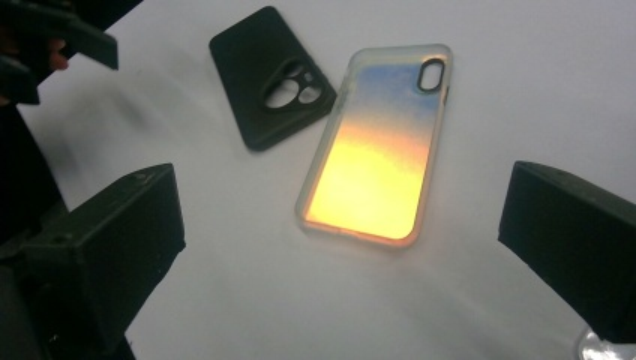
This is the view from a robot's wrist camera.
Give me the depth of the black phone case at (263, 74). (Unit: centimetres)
The camera is 27.1 cm from the black phone case at (263, 74).
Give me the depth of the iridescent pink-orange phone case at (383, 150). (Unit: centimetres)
The camera is 21.0 cm from the iridescent pink-orange phone case at (383, 150).
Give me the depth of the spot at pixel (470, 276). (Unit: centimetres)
The camera is 15.7 cm from the spot at pixel (470, 276).
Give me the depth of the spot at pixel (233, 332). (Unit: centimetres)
The camera is 18.2 cm from the spot at pixel (233, 332).
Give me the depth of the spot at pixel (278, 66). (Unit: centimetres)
The camera is 27.0 cm from the spot at pixel (278, 66).
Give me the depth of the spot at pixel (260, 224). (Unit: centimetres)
The camera is 21.2 cm from the spot at pixel (260, 224).
